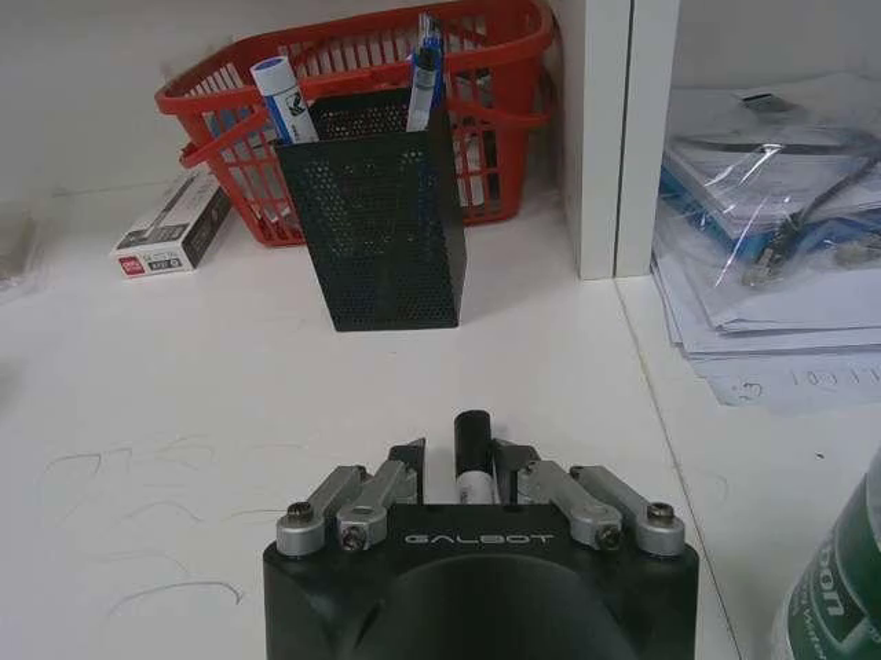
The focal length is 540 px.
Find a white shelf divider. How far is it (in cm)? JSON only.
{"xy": [613, 131], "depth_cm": 25.7}
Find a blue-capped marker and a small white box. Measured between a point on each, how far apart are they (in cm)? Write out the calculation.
Blue-capped marker: at (282, 101), depth ≈ 23.2 cm
Small white box: at (174, 222), depth ≈ 41.2 cm
Difference in the image plane ≈ 13.5 cm
Depth difference = 41.2 - 23.2 = 18.0 cm
Straight-line distance = √(difference in the image plane² + depth difference²) = √(13.5² + 18.0²) = 22.5 cm
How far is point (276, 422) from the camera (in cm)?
26.6
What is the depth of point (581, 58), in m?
0.246
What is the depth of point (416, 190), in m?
0.252
